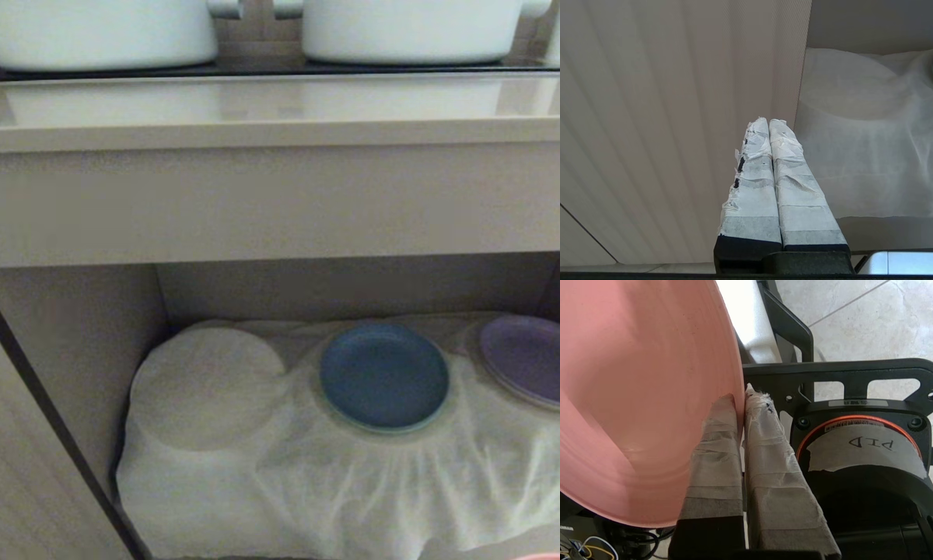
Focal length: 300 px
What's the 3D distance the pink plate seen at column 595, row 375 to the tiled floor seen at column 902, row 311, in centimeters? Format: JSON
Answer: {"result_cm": 60.1}
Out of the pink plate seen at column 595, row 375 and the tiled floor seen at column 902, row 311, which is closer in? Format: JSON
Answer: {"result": "pink plate"}
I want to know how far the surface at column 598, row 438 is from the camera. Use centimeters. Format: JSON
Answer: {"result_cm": 20.4}
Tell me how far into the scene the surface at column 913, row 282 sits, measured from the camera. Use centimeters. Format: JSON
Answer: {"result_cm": 57.0}
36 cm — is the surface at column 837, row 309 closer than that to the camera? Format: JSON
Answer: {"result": false}
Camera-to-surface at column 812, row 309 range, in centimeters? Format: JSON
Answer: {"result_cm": 62.8}
